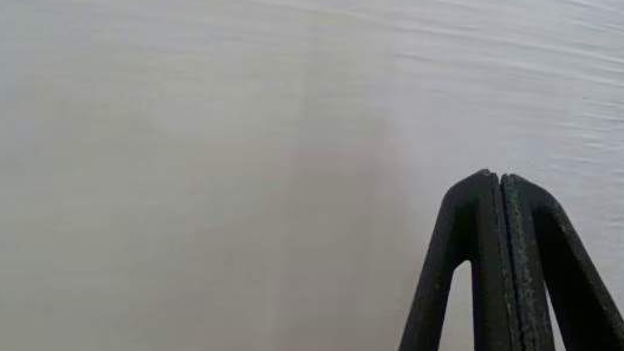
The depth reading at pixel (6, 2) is 170 mm.
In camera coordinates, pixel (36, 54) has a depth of 171 mm.
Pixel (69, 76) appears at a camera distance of 172 mm.
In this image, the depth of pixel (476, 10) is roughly 171 mm.
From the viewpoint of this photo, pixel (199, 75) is 173 mm away.
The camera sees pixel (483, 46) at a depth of 173 mm.
